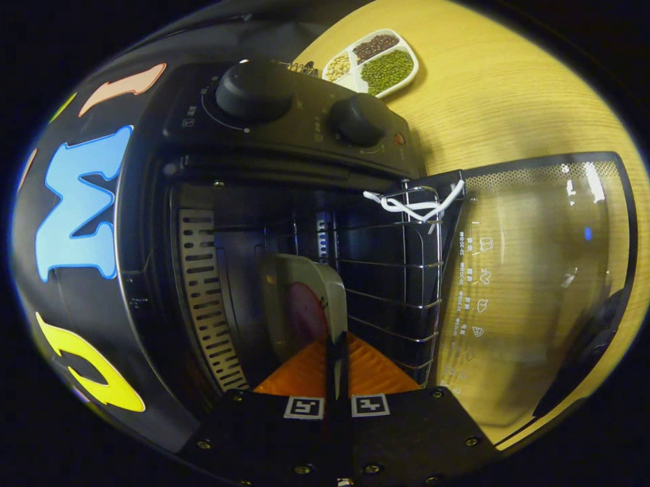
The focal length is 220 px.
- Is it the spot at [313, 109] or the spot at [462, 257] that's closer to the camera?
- The spot at [313, 109], I think.
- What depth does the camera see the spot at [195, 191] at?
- It's 8.8 centimeters away.
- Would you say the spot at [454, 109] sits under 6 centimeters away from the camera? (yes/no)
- no
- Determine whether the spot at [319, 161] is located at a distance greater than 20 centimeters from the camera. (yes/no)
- no
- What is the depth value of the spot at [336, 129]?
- Depth: 10.2 centimeters.
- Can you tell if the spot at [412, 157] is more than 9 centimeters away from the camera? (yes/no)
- yes
